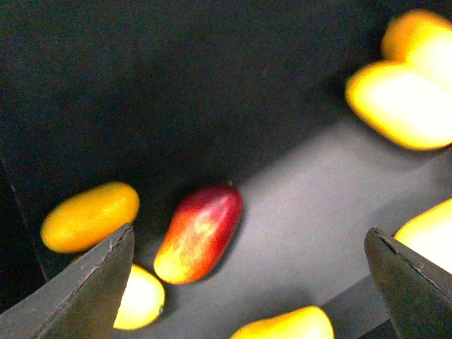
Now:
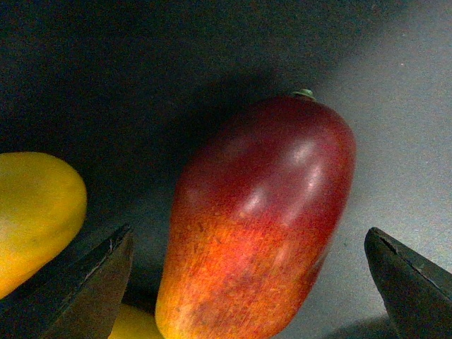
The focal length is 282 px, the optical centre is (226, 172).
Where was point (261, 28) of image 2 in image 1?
[223, 157]
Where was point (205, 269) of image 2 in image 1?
[182, 228]
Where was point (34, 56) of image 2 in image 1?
[132, 150]
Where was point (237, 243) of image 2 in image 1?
[194, 219]
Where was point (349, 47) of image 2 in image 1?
[252, 170]
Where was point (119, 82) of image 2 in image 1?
[164, 166]
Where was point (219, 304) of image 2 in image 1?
[184, 241]
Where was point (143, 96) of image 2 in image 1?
[172, 173]
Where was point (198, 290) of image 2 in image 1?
[178, 236]
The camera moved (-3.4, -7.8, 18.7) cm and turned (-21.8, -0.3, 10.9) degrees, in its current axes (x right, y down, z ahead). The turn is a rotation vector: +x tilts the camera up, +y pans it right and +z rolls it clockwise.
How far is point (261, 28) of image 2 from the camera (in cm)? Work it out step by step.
Same point in image 1: (223, 157)
Lens distortion: small
With the camera's turn undone = (223, 157) rotated by (21.8, 0.3, -10.9) degrees = (210, 43)
Shift in x = 210 − 261 = -51 px
Pixels from centre = 210 − 226 = -16 px
Depth = (focal length × move right − pixels from centre × move ahead) / shift = (282 × (-3.4) − (-16) × 18.7) / (-51) = (-958.8 − (-299.2)) / (-51) = -659.6 / (-51) = 12.9 cm
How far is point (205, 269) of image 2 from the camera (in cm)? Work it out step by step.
Same point in image 1: (182, 228)
Lens distortion: small
With the camera's turn undone = (182, 228) rotated by (21.8, 0.3, -10.9) degrees = (185, 127)
Shift in y = 127 − 269 = -142 px
Pixels from centre = 127 − 172 = -45 px
Depth = (focal length × move down − pixels from centre × move ahead) / shift = (282 × (-7.8) − (-45) × 18.7) / (-142) = (-2199.6 − (-841.5)) / (-142) = -1358.1 / (-142) = 9.6 cm
